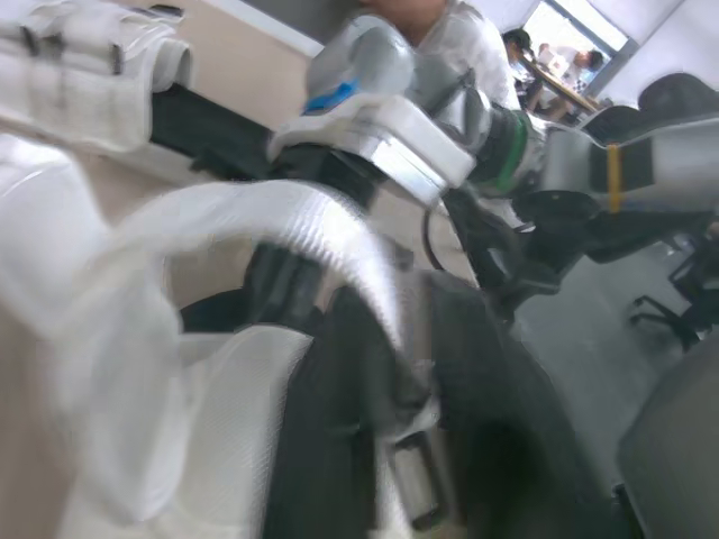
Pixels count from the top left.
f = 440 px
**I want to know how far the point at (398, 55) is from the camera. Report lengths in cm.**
25.2

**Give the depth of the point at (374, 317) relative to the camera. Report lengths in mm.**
69

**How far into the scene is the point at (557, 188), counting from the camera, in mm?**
321

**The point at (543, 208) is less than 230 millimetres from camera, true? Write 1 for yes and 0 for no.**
0

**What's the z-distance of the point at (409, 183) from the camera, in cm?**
18.4

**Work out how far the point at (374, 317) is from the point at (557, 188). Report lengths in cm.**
29.6

